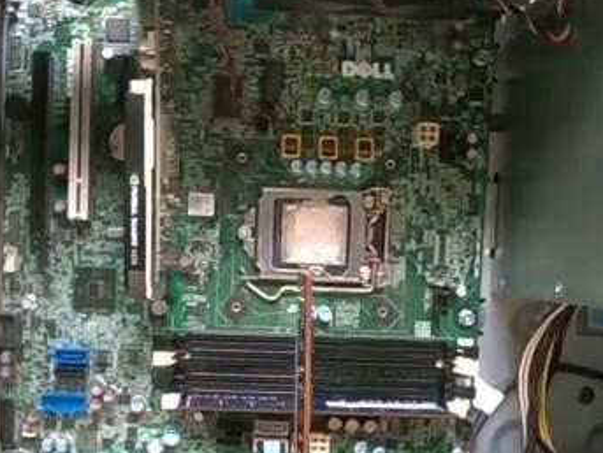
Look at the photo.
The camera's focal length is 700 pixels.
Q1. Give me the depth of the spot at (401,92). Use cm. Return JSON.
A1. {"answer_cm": 36.5}

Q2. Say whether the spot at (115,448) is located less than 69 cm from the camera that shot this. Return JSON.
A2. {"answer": true}

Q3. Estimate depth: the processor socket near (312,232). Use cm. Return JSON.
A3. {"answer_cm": 35.1}

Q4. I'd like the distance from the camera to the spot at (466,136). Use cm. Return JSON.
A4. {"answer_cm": 36.4}

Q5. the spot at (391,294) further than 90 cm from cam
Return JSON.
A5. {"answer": false}

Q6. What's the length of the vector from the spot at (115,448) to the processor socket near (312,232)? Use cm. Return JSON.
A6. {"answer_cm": 15.0}

